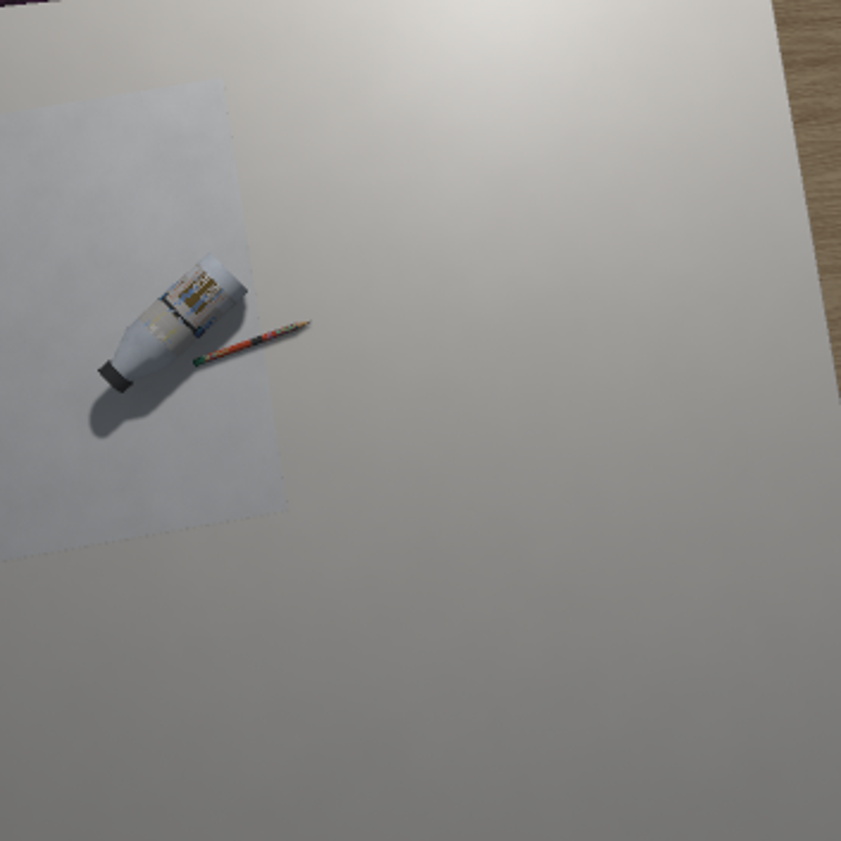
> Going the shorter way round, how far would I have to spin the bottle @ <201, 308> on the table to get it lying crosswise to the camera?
44 deg
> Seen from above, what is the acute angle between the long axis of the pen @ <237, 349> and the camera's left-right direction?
20 deg
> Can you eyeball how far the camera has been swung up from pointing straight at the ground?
6 deg
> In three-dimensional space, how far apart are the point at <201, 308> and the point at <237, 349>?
5.4 cm
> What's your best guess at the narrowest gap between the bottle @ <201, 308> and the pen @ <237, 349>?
1.2 cm
